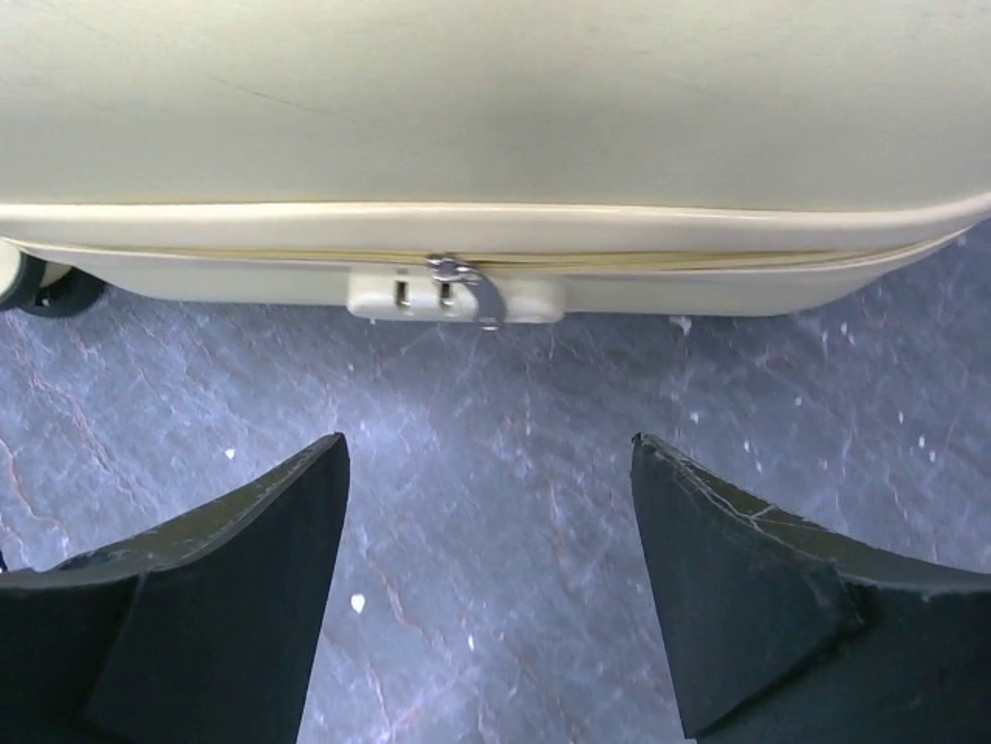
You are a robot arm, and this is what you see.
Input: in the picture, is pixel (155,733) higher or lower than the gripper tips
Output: lower
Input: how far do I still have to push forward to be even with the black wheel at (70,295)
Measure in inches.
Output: 5.9
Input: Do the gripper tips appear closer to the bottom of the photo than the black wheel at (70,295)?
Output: yes
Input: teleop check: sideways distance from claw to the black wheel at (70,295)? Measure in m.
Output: 0.222 left
